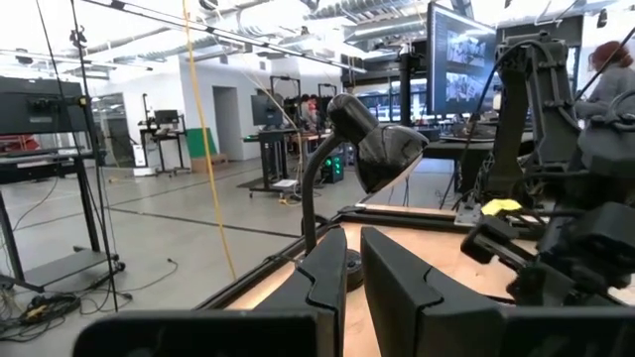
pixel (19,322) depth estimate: 1.94m
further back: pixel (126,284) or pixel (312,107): pixel (312,107)
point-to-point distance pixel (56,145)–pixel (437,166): 4.29m
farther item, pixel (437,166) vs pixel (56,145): pixel (437,166)
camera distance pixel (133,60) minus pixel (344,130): 5.00m
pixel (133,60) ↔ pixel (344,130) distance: 6.30m
